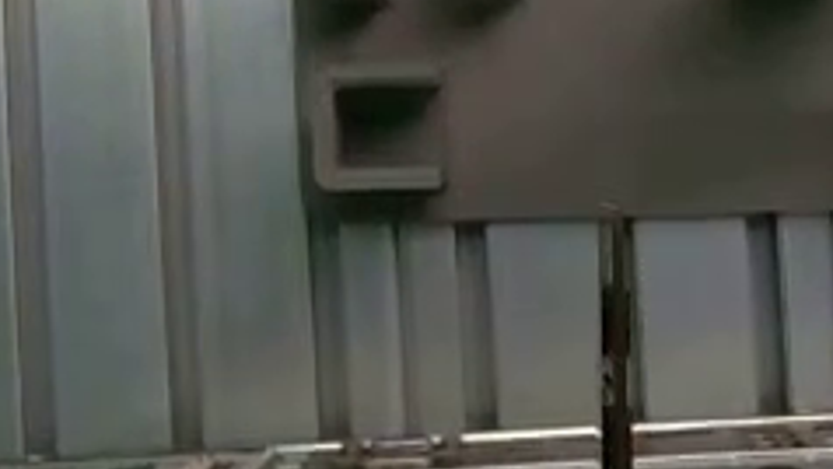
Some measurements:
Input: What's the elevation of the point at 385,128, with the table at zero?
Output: 0.8 inches
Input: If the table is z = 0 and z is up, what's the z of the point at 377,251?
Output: 0.0 inches
